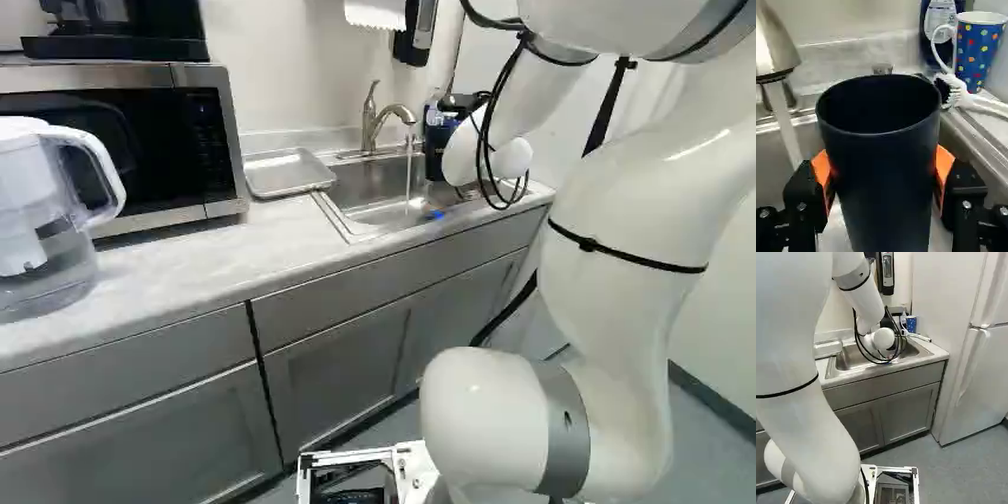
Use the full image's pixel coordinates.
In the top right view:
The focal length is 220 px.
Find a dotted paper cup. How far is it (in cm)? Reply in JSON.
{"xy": [980, 50], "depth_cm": 39.2}
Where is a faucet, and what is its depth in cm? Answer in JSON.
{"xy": [759, 40], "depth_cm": 15.6}
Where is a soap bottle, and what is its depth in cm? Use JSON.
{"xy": [943, 4], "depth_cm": 43.0}
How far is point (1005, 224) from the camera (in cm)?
11.1
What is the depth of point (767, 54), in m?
0.15
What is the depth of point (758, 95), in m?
0.46
